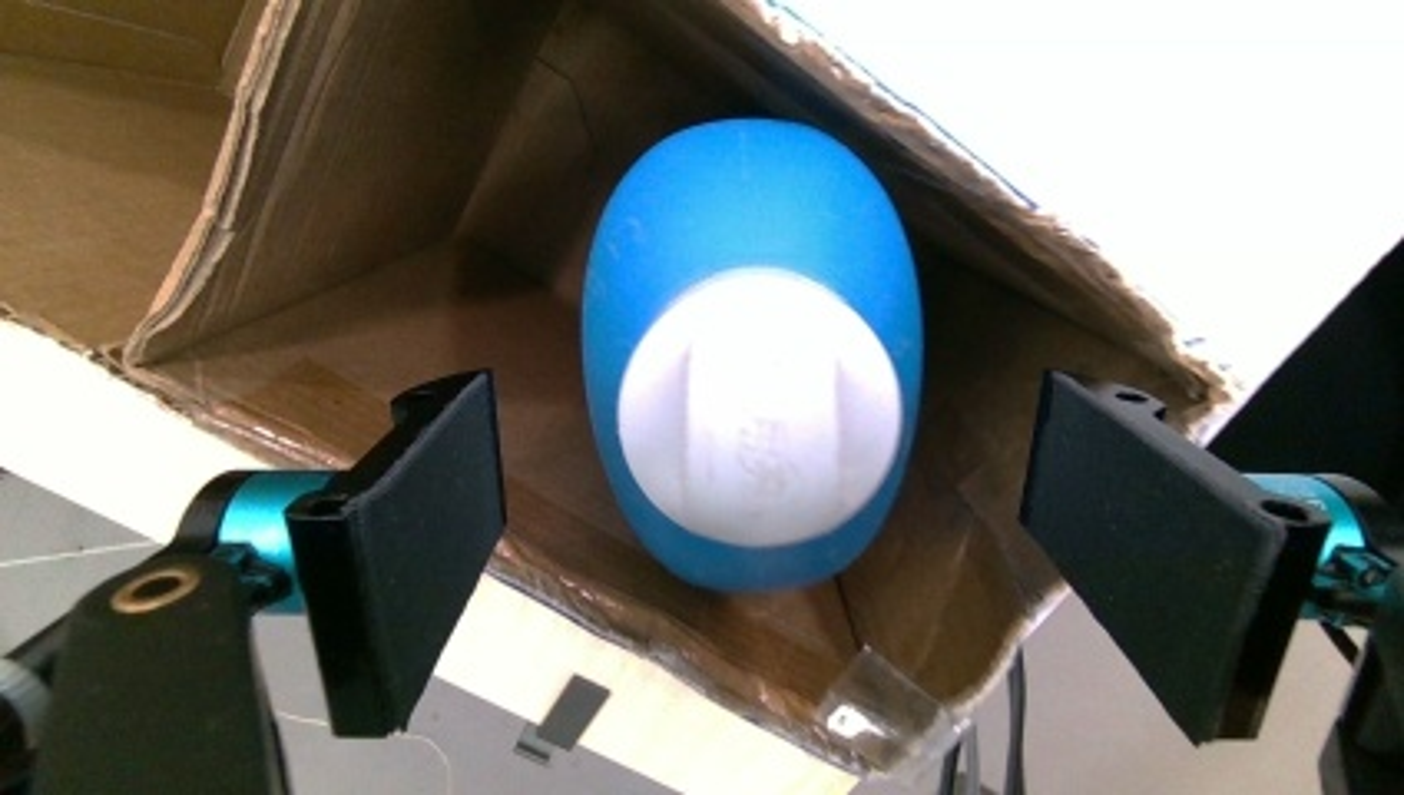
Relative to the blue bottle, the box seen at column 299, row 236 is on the left in the image.
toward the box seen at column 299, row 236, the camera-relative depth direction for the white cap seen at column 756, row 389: farther
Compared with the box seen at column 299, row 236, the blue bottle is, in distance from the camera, closer.
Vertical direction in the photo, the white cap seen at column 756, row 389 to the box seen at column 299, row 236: up.
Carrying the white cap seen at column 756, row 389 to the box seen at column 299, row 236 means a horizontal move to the left in the frame.
